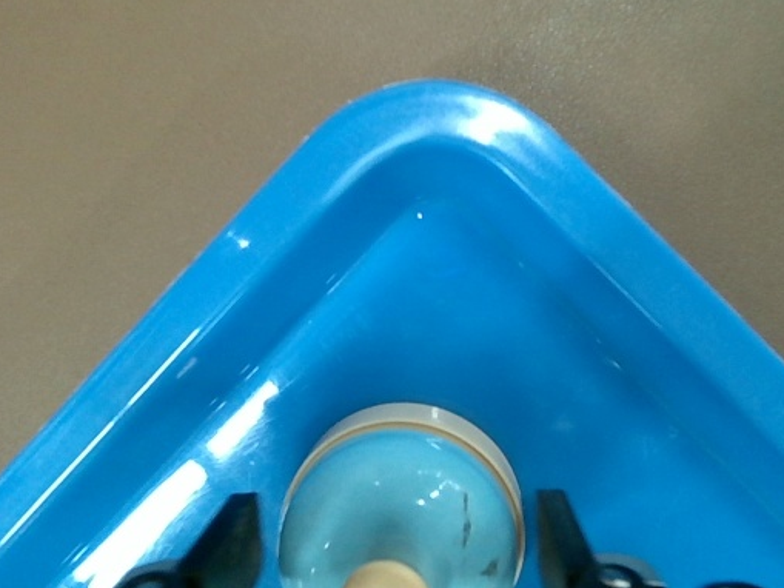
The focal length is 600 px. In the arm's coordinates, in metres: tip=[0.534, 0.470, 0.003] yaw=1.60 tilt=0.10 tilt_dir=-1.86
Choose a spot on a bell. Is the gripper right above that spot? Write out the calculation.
Bell: pixel (404, 531)
Where the gripper would land: (396, 511)
Error right in the image ≈ 0.007 m
Error up in the image ≈ 0.010 m, after correcting for the viewing angle (in raw pixels, the point is below the landing spot)
Image right, in the arm's axes = (cos(yaw), sin(yaw)) = (cos(1.60), sin(1.60)) = (-0.029, 1.000)
Image up, in the arm's axes = (-sin(yaw), cos(yaw)) = (-1.000, -0.029)
Move = error right × image right + error up × image up = 0.007 × (-0.029, 1.000) + 0.010 × (-1.000, -0.029) = (-0.010, 0.007) m
Goal = tip + move = (0.534, 0.470) + (-0.010, 0.007) = (0.524, 0.477) m
Length of the move = √((-0.010)² + 0.007²) = 0.012 m
Lined up (within 0.02 m)? 0.012 < 0.02, so yes
